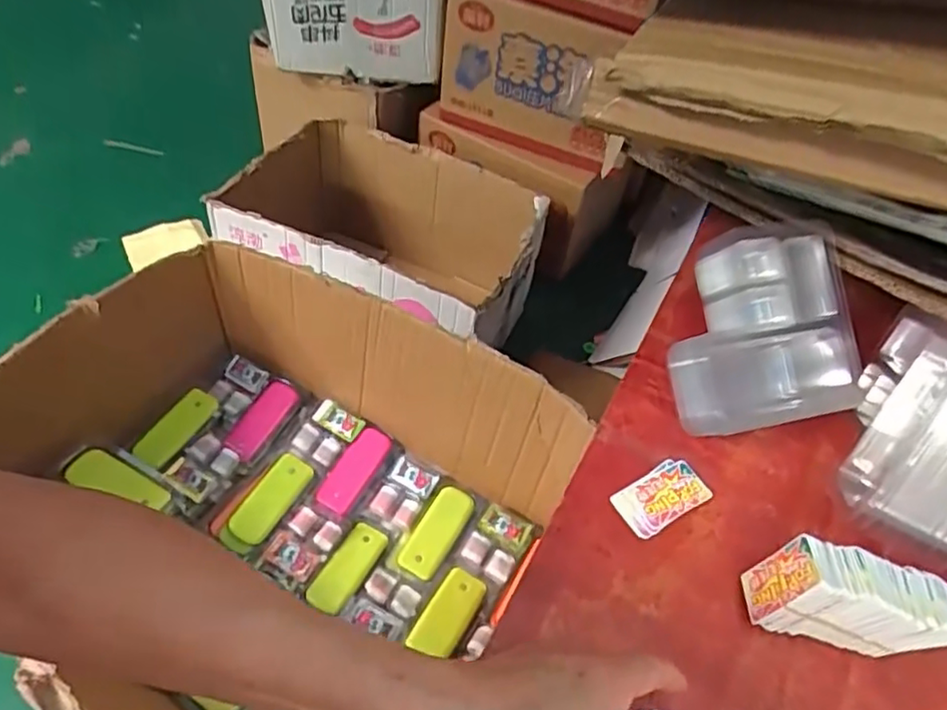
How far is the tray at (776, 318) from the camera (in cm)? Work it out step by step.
Edges: (764, 225), (764, 427)
Physical span ≈ 14.0 cm
Apparent span = 427 − 225 = 202 px
Focal length ≈ 630 px
Depth = focal length × physical span ÷ apparent span = 630 × 14.0 ÷ 202 = 43.7 cm
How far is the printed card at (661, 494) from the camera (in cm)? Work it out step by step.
Edges: (624, 521), (696, 473)
Physical span ≈ 5.5 cm
Apparent span = √((696 − 624)² + (521 − 473)²) = 87 px
Depth = focal length × physical span ÷ apparent span = 630 × 5.5 ÷ 87 = 39.8 cm
